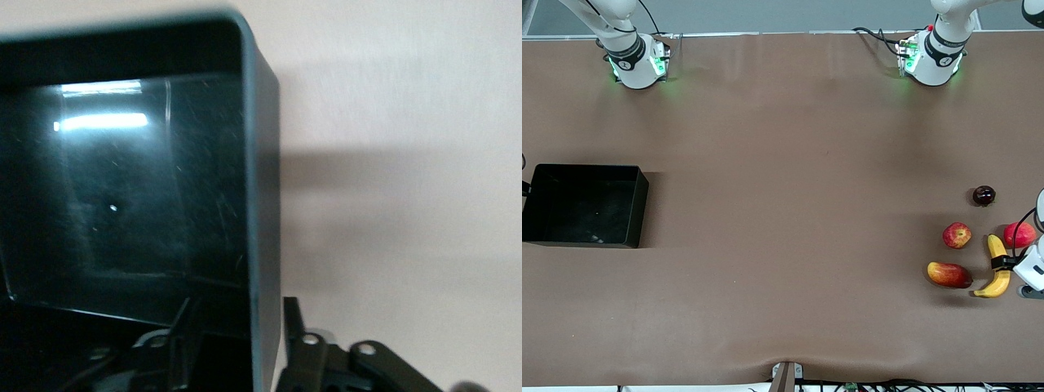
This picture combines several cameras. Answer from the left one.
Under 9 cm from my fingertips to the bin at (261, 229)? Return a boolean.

true

